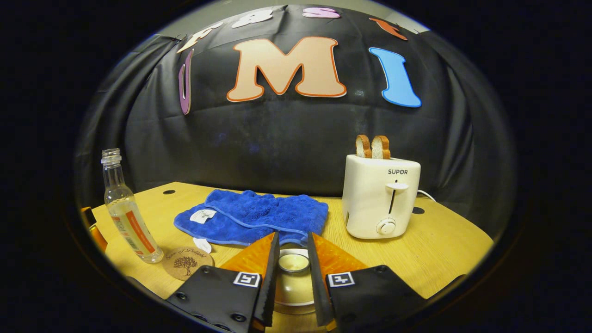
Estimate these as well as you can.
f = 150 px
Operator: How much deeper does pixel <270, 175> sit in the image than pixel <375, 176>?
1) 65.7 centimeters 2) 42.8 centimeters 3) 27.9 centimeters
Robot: 3) 27.9 centimeters
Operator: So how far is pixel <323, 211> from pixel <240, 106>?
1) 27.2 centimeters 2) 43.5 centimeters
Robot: 2) 43.5 centimeters
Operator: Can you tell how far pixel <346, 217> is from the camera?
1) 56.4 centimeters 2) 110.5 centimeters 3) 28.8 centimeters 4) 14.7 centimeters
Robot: 3) 28.8 centimeters
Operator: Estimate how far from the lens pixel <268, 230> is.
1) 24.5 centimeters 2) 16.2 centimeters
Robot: 1) 24.5 centimeters
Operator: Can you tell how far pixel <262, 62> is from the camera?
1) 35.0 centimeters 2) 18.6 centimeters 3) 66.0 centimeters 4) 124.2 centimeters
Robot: 1) 35.0 centimeters
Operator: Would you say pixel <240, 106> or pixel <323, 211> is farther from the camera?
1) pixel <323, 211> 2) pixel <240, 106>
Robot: 2) pixel <240, 106>
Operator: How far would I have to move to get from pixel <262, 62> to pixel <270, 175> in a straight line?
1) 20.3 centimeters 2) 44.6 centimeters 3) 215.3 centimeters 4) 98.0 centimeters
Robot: 2) 44.6 centimeters
